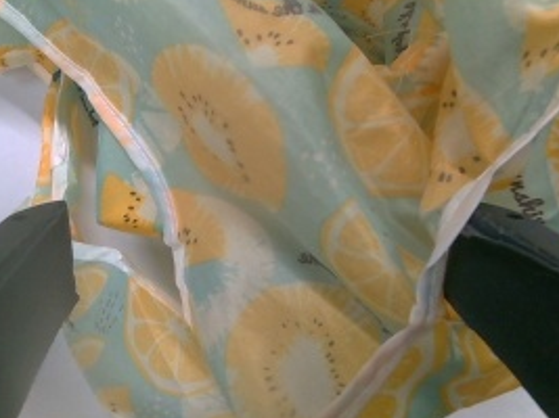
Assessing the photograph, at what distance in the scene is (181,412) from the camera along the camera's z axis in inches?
5.69

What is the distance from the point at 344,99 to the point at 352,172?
0.017 meters

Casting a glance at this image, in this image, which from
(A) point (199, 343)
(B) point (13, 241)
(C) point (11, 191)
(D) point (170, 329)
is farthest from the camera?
(C) point (11, 191)

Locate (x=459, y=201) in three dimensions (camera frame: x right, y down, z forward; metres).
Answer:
(0.031, -0.001, 0.085)

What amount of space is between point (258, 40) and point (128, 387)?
131 millimetres

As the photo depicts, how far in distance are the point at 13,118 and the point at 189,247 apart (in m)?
0.164

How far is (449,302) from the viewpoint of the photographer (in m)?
0.096

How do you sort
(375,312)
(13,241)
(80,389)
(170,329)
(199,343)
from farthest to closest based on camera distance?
1. (80,389)
2. (170,329)
3. (199,343)
4. (375,312)
5. (13,241)

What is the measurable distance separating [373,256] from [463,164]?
23 mm

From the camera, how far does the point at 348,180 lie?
110 mm

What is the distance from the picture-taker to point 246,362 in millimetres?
106

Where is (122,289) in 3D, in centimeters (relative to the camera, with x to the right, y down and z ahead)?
(-6.1, 3.2, 17.2)

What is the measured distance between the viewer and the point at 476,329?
91mm

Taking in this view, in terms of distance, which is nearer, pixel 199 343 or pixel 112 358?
pixel 199 343

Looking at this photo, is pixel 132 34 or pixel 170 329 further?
pixel 170 329

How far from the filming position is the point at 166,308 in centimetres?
16.2

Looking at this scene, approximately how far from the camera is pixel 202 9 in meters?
0.097

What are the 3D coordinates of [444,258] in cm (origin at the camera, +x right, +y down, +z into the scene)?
(3.1, 0.9, 9.3)

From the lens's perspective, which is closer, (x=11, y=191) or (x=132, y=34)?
(x=132, y=34)

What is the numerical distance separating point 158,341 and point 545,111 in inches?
5.29

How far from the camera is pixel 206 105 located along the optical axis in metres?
0.115

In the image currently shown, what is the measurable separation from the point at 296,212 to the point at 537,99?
0.056 m

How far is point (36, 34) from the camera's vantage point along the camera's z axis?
13.9 centimetres
